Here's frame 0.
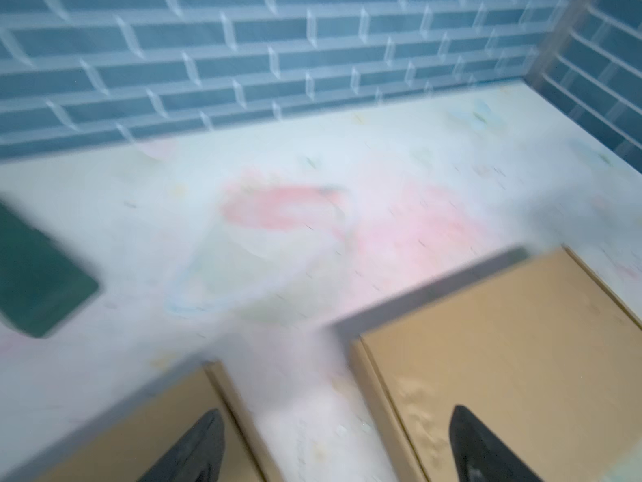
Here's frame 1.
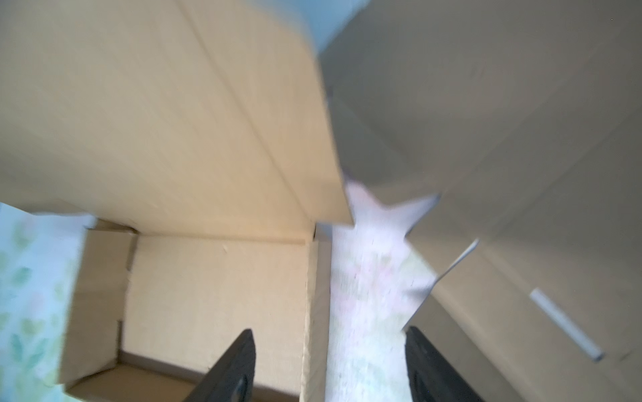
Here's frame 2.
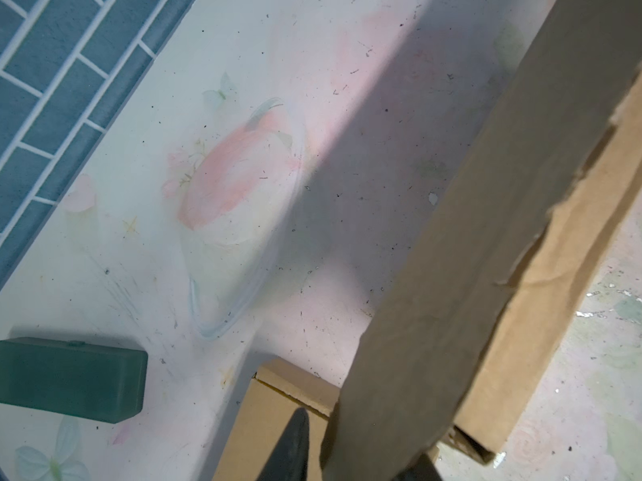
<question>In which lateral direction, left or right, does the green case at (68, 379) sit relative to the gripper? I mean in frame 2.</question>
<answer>left</answer>
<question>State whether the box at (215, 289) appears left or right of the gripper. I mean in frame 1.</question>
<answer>left</answer>
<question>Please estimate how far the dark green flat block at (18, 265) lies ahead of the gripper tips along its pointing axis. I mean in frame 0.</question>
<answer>181 mm</answer>
